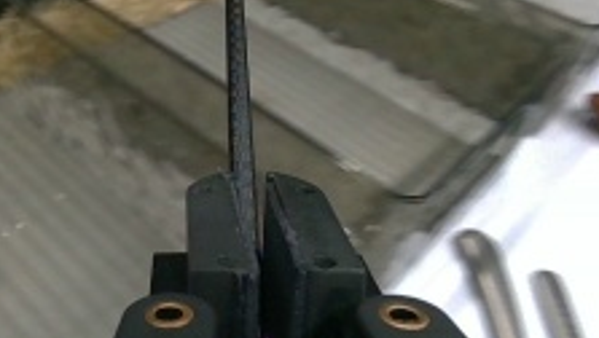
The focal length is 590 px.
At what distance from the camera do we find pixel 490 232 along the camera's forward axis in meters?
0.319

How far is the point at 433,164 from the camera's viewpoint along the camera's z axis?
348mm

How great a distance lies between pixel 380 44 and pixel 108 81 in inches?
7.72

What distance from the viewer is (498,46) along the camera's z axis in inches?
13.58

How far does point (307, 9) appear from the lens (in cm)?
40.6

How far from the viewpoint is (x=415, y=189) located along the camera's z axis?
1.090 feet

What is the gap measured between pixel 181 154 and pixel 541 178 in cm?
22.1

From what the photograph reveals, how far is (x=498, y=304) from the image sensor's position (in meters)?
0.280

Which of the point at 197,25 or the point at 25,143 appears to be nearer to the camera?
the point at 25,143

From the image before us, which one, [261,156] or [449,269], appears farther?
[449,269]

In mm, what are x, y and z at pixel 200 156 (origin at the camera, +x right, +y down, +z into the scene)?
(-39, -5, 226)

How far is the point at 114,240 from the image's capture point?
0.267 metres

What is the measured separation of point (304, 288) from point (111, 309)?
0.189m

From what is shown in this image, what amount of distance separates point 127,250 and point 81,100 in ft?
0.246

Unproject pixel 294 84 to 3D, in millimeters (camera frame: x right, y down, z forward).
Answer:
(-5, -54, 383)

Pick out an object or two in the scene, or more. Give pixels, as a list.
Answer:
- chopstick [240, 65]

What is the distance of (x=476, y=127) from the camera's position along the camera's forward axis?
0.365 m

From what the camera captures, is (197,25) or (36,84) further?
(197,25)
